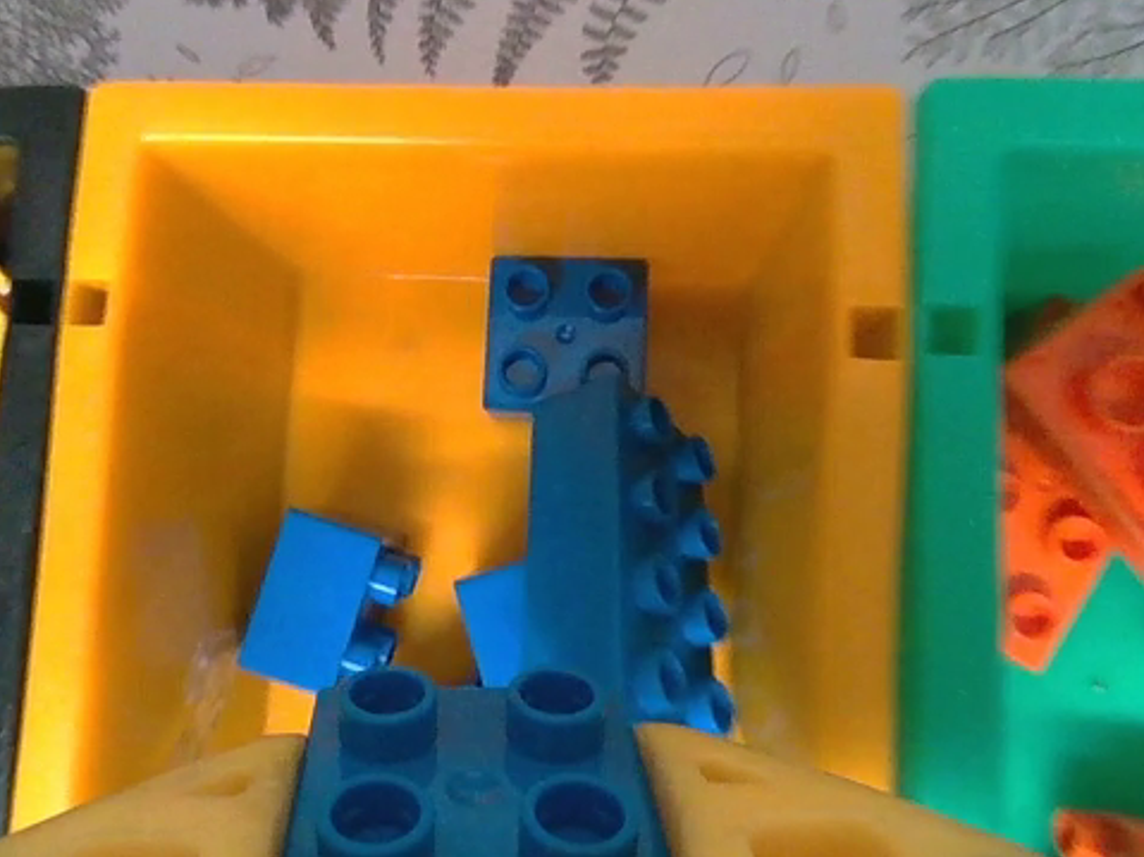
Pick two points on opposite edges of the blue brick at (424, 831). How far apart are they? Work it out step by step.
True size ≈ 3.0 cm
Opposite edges: (287, 831), (660, 831)
Apparent size = 660 − 287 = 373 px
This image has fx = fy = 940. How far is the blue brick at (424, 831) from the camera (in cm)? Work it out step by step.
Distance = focal length × true size / apparent size = 940 × 3.0 / 373 = 7.6 cm
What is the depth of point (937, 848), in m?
0.066
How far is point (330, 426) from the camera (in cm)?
20.9
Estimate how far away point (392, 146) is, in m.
0.136
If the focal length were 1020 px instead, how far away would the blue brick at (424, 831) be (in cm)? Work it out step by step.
Distance = focal length × true size / apparent size = 1020 × 3.0 / 373 = 8.2 cm
